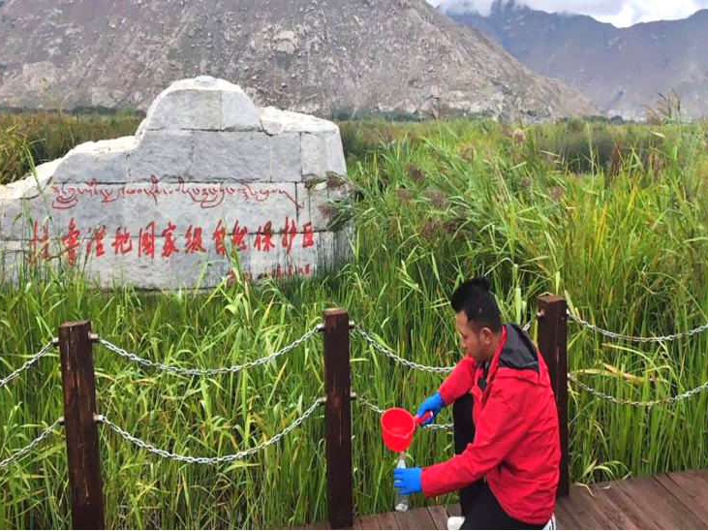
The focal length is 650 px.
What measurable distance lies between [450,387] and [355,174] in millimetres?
4746

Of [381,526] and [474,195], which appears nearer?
[381,526]

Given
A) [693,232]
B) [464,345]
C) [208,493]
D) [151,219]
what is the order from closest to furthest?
[464,345] → [208,493] → [693,232] → [151,219]

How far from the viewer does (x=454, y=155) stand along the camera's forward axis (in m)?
5.58

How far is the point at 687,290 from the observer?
323 centimetres

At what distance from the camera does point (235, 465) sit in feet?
8.82

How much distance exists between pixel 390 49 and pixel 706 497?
69.2ft

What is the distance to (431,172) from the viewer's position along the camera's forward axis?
5.44 m

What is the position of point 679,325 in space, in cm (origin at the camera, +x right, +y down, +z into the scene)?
(165, 30, 323)

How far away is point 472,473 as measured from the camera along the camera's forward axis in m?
1.88

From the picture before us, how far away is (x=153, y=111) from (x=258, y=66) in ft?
67.1

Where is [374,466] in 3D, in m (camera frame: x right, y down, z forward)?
(0.09, 0.85, 2.74)

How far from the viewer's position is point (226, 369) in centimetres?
242

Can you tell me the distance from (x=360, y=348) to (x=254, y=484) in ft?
3.03

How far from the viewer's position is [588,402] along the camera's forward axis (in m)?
2.92

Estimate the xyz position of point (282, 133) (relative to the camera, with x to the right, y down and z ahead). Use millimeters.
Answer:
(-623, -1150, 5636)

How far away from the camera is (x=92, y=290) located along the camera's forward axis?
459 centimetres

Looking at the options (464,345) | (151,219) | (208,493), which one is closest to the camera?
(464,345)

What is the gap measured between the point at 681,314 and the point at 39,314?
344 centimetres

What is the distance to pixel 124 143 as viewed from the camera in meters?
5.63

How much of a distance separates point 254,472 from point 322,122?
391cm

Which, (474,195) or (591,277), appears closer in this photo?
(591,277)

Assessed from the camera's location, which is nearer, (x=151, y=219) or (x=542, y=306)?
(x=542, y=306)
